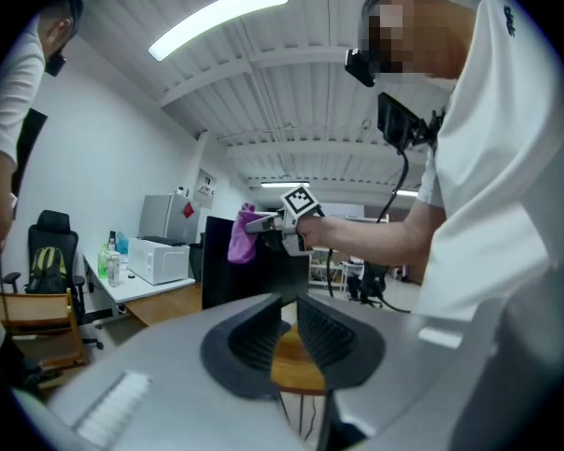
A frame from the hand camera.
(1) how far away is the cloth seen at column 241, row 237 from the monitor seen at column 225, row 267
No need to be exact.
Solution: ~0.1 m.
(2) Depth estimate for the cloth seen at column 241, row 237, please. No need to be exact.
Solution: ~0.3 m.
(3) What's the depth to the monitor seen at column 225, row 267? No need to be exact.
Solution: ~0.4 m.
